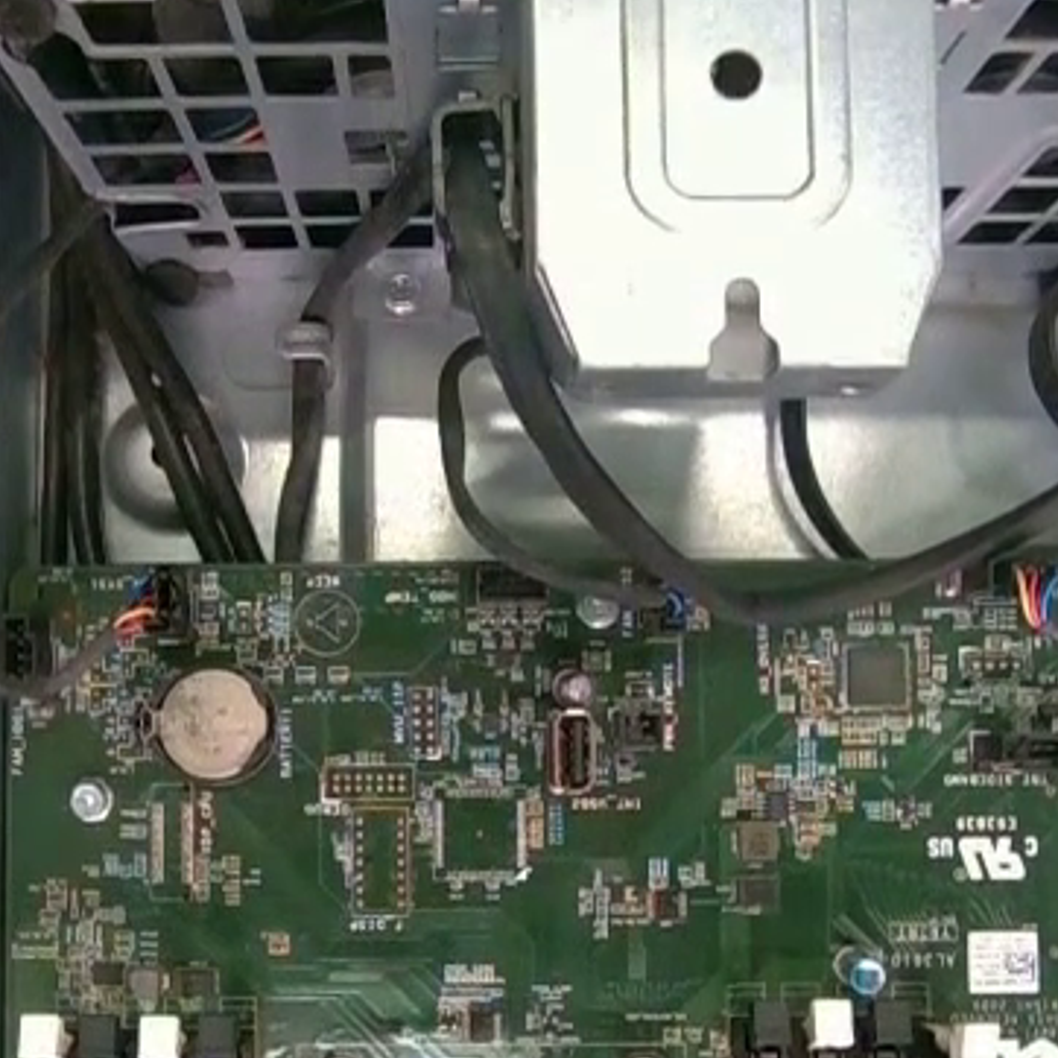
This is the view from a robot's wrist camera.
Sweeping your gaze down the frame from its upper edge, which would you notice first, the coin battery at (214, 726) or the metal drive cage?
the metal drive cage
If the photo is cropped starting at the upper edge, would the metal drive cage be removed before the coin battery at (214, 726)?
yes
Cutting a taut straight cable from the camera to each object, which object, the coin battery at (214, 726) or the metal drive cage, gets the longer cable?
the coin battery
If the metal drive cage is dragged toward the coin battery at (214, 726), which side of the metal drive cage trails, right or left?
right
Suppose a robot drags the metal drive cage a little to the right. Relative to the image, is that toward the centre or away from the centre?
away from the centre
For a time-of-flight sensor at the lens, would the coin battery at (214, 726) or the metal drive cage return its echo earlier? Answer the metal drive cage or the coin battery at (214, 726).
the metal drive cage
